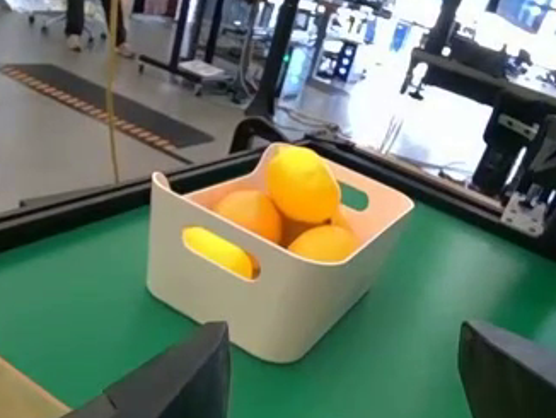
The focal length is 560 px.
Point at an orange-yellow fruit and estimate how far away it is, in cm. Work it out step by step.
Position in the image: (248, 209)
Edges: (225, 196), (280, 224)
Apparent size = √((280 − 225)² + (224 − 196)²) = 62 px
Physical size ≈ 4.6 cm
Distance from the camera = focal length × physical size / apparent size = 560 × 4.6 / 62 = 41.5 cm
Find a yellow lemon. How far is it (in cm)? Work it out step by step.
Position in the image: (301, 185)
Edges: (272, 156), (331, 216)
Apparent size = √((331 − 272)² + (216 − 156)²) = 84 px
Physical size ≈ 6.4 cm
Distance from the camera = focal length × physical size / apparent size = 560 × 6.4 / 84 = 42.7 cm
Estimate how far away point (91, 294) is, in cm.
36.4
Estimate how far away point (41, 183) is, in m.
2.274
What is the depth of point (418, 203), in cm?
72.4
